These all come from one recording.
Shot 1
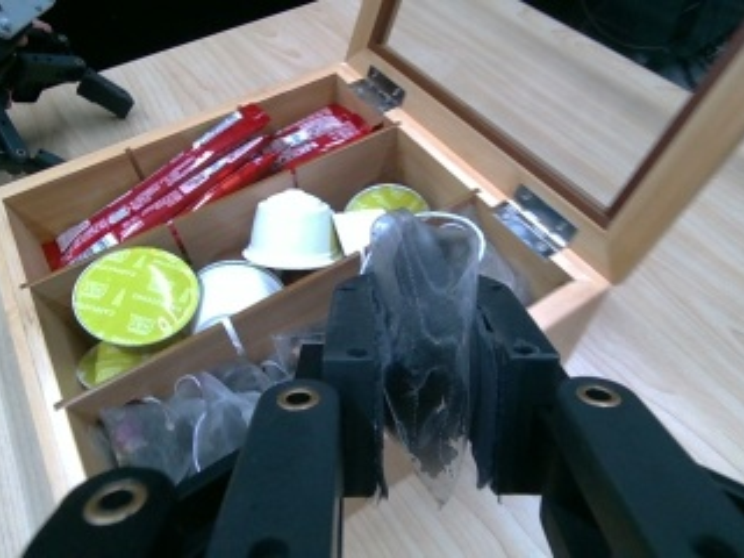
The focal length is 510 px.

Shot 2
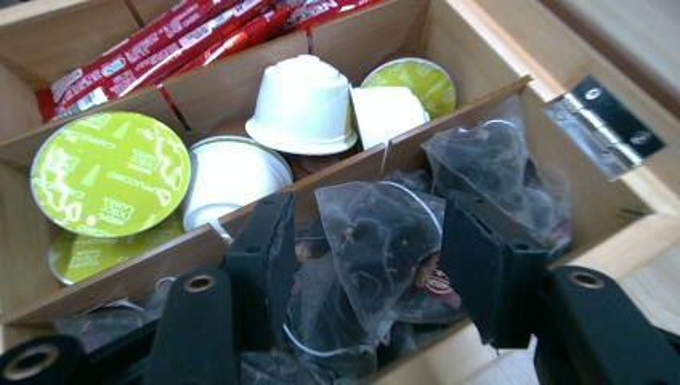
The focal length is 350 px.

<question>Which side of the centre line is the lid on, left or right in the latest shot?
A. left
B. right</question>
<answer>A</answer>
